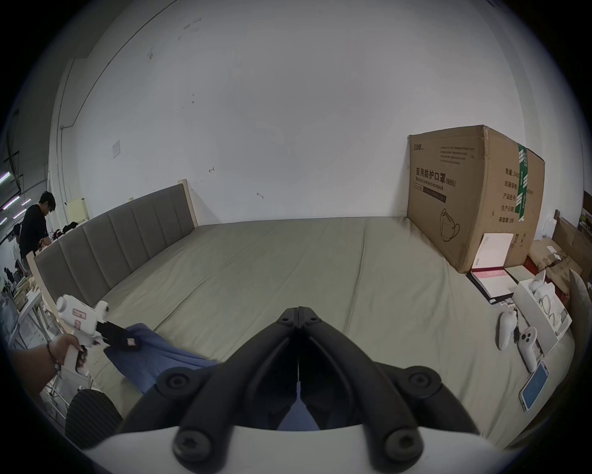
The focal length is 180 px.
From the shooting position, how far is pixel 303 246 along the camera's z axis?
0.741m

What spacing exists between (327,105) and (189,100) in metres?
0.960

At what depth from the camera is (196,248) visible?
2.766 ft

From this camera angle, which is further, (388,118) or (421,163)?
(388,118)

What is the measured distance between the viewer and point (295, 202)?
105.8cm

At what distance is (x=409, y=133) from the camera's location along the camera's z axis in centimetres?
74.9

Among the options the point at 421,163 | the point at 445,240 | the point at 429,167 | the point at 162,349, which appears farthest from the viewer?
the point at 421,163

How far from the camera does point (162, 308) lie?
0.434m

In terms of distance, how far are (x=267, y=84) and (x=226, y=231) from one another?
93.6 centimetres

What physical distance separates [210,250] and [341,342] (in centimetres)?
86.0

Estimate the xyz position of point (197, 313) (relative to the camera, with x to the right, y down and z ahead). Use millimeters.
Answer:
(-281, 219, 421)

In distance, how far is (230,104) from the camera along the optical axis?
0.841m

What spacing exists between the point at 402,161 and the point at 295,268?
856 mm

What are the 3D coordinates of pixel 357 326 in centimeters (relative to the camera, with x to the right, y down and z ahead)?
(14.1, 20.4, 35.2)

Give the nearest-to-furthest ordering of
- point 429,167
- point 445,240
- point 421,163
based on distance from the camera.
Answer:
point 445,240 → point 429,167 → point 421,163

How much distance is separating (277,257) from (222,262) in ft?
0.767

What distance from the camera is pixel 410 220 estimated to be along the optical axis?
2.895ft

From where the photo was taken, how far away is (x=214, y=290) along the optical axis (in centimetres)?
51.6

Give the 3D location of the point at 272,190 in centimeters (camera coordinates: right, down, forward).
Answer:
(-14.5, -28.8, 105.0)

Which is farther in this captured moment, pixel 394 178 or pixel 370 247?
pixel 394 178

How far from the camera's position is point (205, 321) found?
396mm

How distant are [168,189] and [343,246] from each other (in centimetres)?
112.8

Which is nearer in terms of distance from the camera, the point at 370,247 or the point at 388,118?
the point at 370,247
